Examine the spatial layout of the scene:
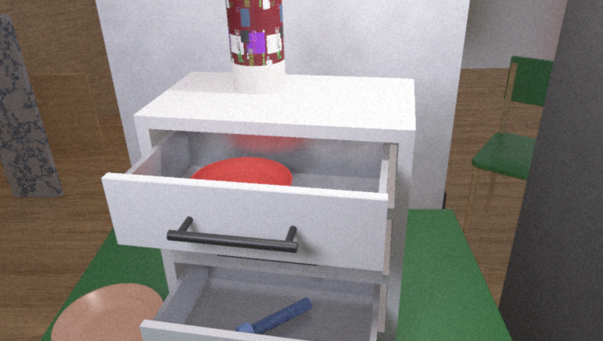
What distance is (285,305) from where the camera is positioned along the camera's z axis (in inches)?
29.74

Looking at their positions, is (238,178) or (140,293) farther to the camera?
(140,293)

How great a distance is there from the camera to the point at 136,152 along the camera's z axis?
3.627 ft

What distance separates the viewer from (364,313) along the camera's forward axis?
735 millimetres

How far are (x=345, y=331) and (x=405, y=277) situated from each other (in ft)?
0.592

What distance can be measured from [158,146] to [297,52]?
0.464 meters

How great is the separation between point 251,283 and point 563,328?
22.00 inches

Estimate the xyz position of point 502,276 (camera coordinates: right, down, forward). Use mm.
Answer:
(912, 479, 2178)

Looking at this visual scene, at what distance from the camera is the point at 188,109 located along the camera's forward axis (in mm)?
628

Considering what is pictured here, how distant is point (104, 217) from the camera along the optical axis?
268.9 centimetres

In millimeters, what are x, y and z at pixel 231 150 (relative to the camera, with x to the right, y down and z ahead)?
(-101, -28, 689)

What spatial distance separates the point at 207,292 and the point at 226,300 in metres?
0.038

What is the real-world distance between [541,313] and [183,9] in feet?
3.024

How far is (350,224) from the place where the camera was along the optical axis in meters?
0.477

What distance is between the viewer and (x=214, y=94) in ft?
2.224

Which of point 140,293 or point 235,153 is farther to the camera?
point 140,293

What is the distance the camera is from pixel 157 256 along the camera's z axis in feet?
2.970

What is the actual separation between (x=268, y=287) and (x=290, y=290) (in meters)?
0.037

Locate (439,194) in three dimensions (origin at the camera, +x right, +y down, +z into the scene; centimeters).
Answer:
(32.6, 5.8, 113.6)

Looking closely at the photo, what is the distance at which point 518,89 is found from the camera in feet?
7.618
